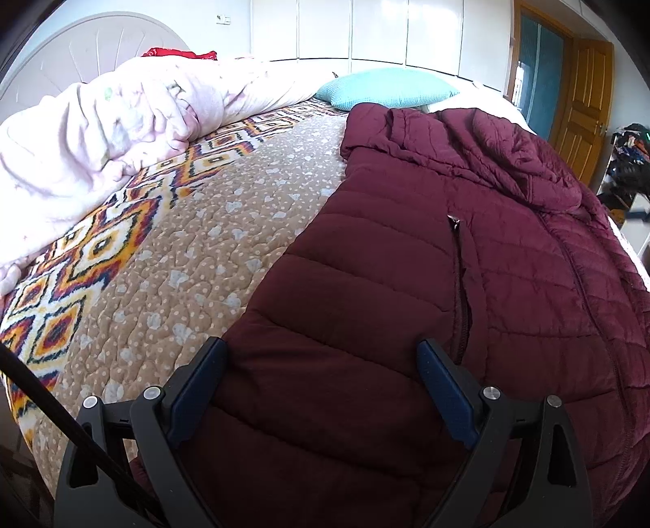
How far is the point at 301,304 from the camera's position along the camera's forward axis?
5.01 inches

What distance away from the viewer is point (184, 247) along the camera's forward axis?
0.630 feet

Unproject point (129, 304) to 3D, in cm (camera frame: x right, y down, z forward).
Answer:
(-14.9, 2.5, 14.9)

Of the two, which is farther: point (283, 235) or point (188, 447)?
point (283, 235)

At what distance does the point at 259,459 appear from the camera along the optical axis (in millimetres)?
78

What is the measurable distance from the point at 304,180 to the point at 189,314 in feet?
0.625

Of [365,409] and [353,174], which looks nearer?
[365,409]

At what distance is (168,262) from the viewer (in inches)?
7.06

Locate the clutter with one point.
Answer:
[628,150]

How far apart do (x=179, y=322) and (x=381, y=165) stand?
9.49 inches

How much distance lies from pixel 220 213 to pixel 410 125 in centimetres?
27.2

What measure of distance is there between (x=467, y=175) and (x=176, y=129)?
20.63 inches

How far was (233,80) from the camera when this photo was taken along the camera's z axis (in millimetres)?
463

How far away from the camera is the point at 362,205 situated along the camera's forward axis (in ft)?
0.615

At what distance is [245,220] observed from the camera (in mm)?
215

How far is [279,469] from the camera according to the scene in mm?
75

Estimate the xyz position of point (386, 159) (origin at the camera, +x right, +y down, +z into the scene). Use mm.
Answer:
(72, -127, 259)

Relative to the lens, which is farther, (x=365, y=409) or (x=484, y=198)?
(x=484, y=198)
